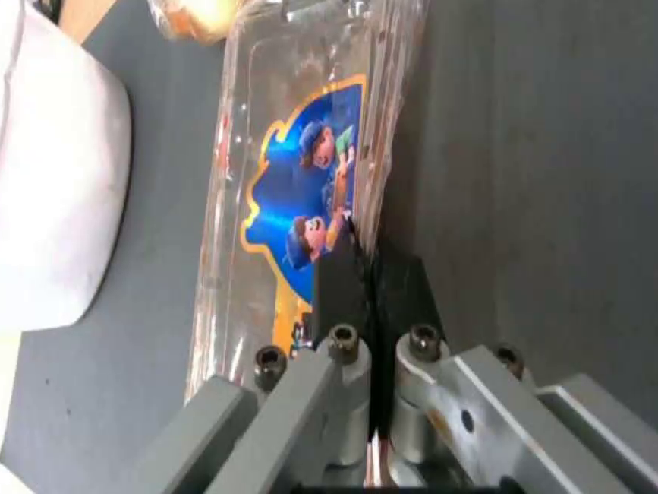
Query: From where this photo was taken, how far away is the point at [106, 113] (m)? Answer in a sentence.
Result: The camera sees the point at [106, 113] at a depth of 0.308 m.
Query: For the point at [149, 93] and the point at [354, 69], which is farther from the camera? Answer in a sentence.
Result: Of the pair the point at [149, 93] and the point at [354, 69], the one farther out is the point at [149, 93].
Query: If you measured from the camera, would the point at [86, 280] or the point at [287, 0] be closer? Answer in a sentence.
Result: Out of the point at [86, 280] and the point at [287, 0], closest to the camera is the point at [287, 0].
Query: What's the distance to the point at [89, 143] from the camera position (m)? Answer in a sentence.
Result: Judging by eye, the point at [89, 143] is 0.290 m from the camera.
Query: What depth would a depth sensor at the camera report for the point at [111, 201] (m)? Answer in a sentence.
Result: Measured from the camera, the point at [111, 201] is 0.303 m away.
Query: How much distance lies between the point at [106, 113] and the point at [111, 201], point to point (m)? Answer in a sentence.
Result: In the real scene, the point at [106, 113] and the point at [111, 201] are separated by 0.057 m, point to point.
Query: How much distance lies between the point at [287, 0] and the point at [89, 143], point to point (m)? Answer in a sentence.
Result: As the crow flies, the point at [287, 0] to the point at [89, 143] is 0.204 m.
Query: Estimate the real-world distance between the point at [354, 69] and the point at [86, 280]. I need it in m. Answer in a sentence.
Result: The estimated distance from the point at [86, 280] to the point at [354, 69] is 0.273 m.
